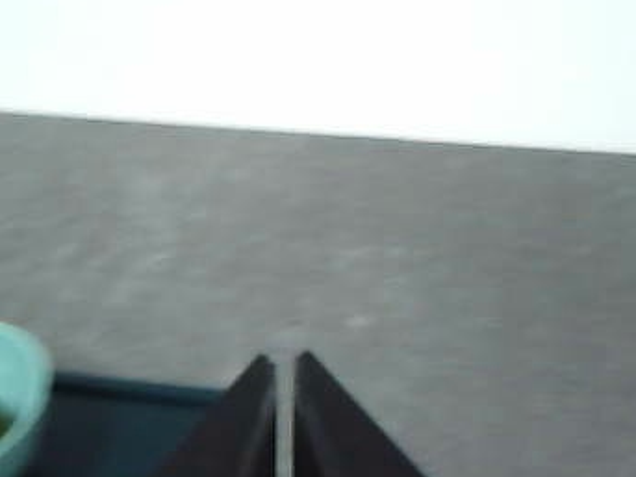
Prompt: Depth-wise, point (427, 301) or point (26, 91): which comes first?
Response: Point (427, 301)

Prompt: Point (386, 422) — depth?
Response: Approximately 450 mm

Prompt: the depth at point (210, 6)?
Response: Approximately 714 mm

